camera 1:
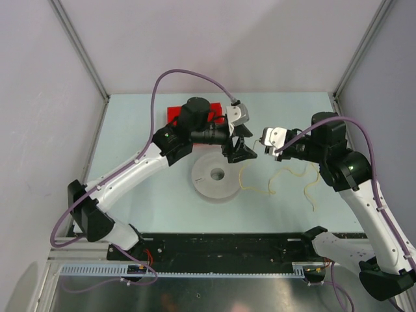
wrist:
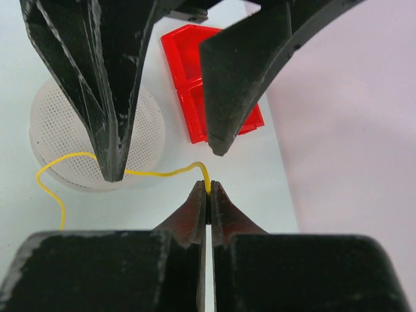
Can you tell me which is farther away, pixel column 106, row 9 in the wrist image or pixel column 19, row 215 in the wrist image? Pixel column 19, row 215 in the wrist image
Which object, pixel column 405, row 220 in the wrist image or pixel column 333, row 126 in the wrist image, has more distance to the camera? Pixel column 333, row 126 in the wrist image
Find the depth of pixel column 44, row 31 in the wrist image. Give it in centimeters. Approximately 10.5 centimetres
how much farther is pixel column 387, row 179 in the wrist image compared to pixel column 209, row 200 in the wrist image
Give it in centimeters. Approximately 42.7 centimetres
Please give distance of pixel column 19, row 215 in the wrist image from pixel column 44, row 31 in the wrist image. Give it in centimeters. Approximately 35.5 centimetres
